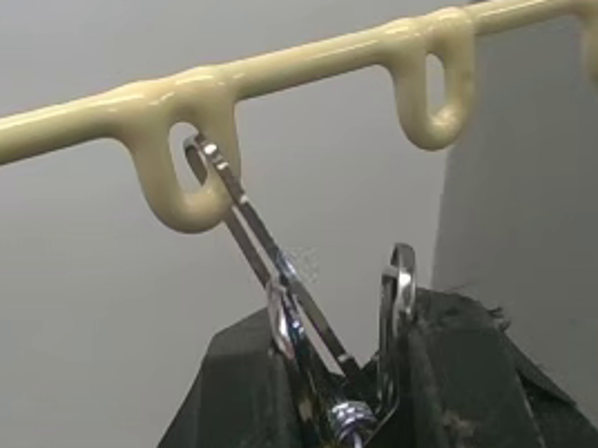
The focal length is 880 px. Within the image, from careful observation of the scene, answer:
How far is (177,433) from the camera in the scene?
0.261ft

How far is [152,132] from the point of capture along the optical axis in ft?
0.362

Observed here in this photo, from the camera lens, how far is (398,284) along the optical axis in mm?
102

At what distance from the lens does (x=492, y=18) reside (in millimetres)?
141

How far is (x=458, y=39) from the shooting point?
5.26 inches

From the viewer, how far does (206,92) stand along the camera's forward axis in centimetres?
11.3

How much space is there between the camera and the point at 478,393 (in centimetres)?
7.8

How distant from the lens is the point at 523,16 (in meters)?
0.147

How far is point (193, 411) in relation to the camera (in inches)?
3.22
